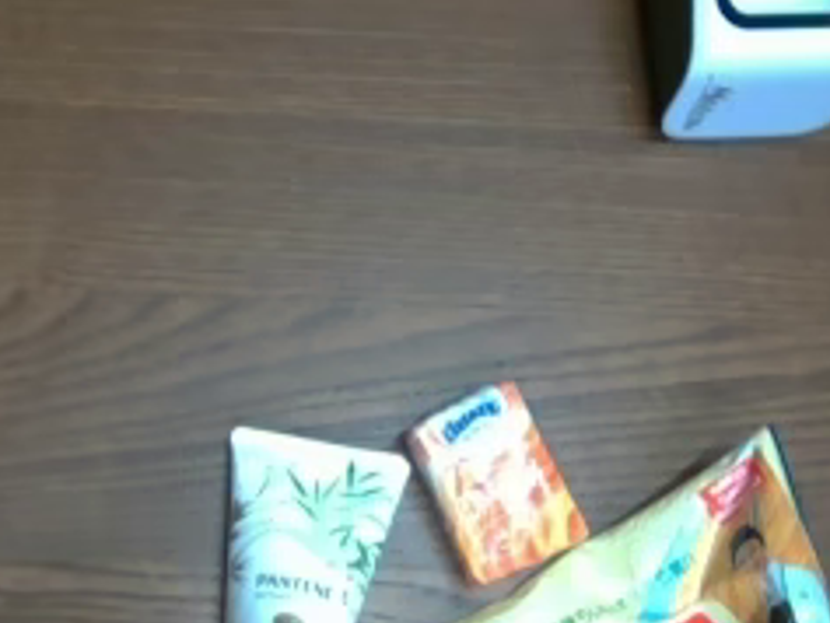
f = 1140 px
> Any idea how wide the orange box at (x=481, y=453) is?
My estimate is 5.2 centimetres.
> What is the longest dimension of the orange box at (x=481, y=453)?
About 7.6 centimetres.
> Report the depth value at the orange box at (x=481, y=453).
Around 48.3 centimetres.
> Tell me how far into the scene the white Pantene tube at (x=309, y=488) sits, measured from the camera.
That's 48.1 centimetres.
